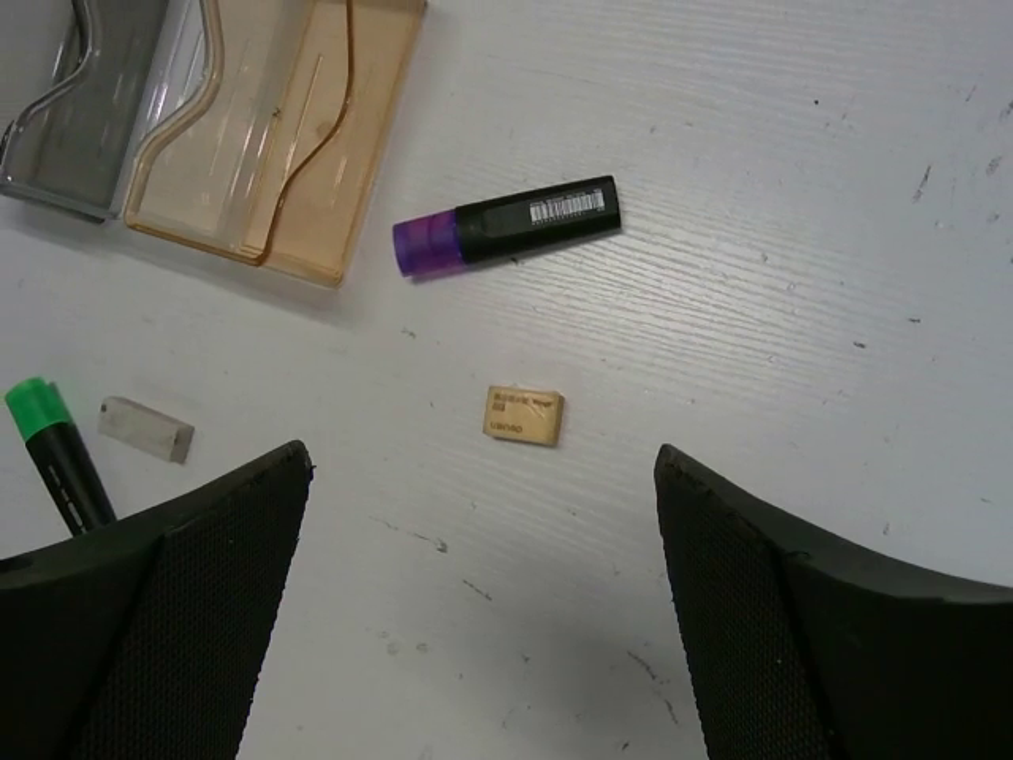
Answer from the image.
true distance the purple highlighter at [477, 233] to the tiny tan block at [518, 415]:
3 inches
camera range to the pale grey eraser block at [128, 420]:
13 inches
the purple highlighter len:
4 inches
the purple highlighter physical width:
1 inch
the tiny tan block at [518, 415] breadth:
1 inch
